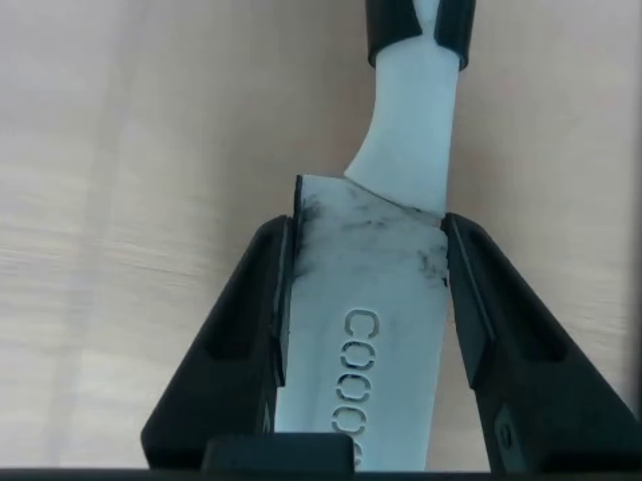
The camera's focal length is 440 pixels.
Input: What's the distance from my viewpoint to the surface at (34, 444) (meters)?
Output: 0.179
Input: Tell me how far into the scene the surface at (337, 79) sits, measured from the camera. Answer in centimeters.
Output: 19.5
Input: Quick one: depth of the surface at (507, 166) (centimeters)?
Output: 18.5
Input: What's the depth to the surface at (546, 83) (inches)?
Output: 7.5
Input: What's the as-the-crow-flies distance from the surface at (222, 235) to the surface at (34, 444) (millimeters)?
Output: 112
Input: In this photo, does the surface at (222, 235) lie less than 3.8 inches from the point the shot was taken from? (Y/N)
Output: N
